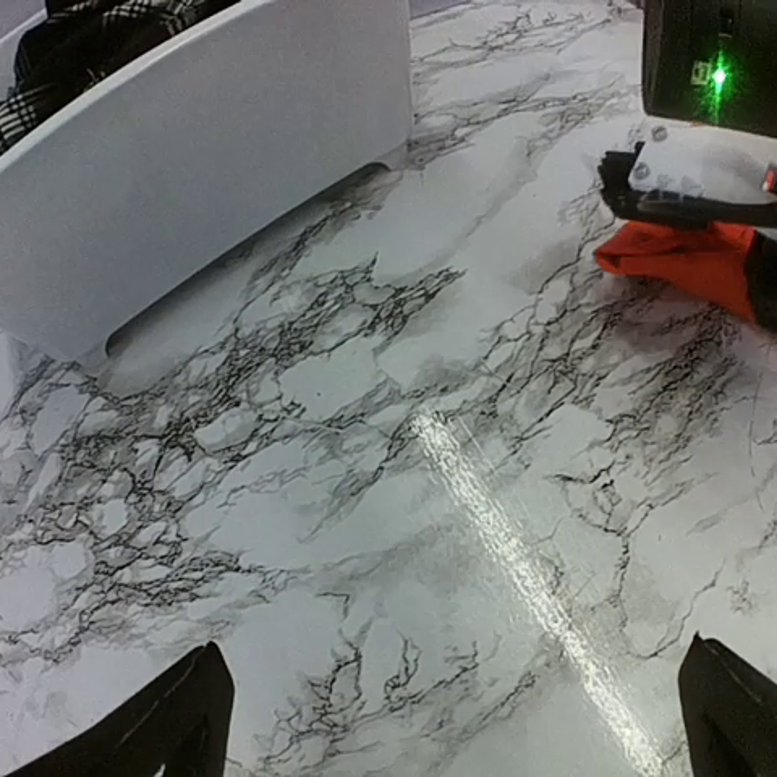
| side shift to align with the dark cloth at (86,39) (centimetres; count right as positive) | -23 |
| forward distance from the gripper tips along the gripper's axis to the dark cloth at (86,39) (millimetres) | 250 |
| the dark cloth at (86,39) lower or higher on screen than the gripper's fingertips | higher |
